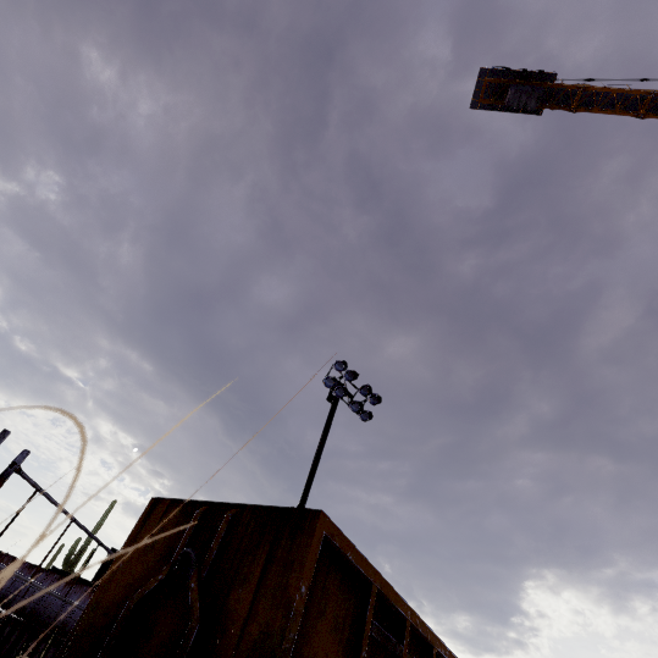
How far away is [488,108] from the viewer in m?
40.5

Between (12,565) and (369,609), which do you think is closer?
(12,565)

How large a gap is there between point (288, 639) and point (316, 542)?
533mm

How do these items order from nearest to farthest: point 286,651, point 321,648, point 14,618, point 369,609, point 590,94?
point 286,651 → point 321,648 → point 369,609 → point 14,618 → point 590,94

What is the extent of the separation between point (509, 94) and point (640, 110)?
11512 millimetres

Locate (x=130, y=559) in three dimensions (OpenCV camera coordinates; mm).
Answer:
(-1628, 1887, 2977)

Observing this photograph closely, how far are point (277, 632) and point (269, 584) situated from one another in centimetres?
28

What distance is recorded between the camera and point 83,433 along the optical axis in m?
0.24

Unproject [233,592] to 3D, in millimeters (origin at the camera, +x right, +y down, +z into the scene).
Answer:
(-620, 1700, 2372)

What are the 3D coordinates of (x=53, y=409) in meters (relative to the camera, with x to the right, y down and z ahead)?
(-0.16, 0.05, 0.22)

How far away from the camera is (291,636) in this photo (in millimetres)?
2083

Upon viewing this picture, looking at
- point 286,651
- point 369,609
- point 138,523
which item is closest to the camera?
point 286,651

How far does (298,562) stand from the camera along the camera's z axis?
235 cm

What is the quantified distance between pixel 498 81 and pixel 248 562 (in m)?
46.2

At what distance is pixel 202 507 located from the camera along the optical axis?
3.07 meters

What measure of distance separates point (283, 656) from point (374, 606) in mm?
1303

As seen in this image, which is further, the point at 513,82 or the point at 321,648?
the point at 513,82

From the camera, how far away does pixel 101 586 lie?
2.89 meters

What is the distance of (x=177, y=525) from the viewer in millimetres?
3037

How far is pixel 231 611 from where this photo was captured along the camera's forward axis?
228cm

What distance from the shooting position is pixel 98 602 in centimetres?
278

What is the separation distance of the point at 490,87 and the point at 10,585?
53.2 metres

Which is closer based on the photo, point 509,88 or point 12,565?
point 12,565
